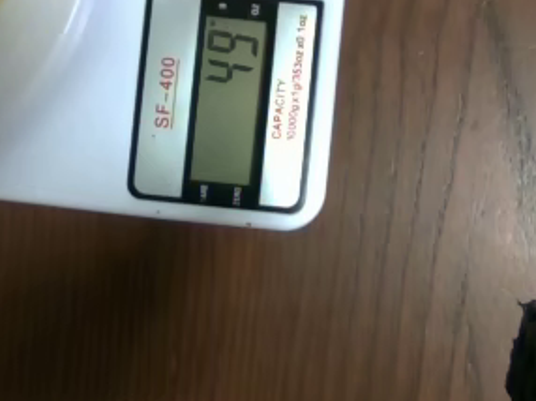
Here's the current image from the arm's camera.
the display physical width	1.9cm
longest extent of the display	5.2cm
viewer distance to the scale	19.5cm
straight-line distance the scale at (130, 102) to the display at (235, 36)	4.0cm
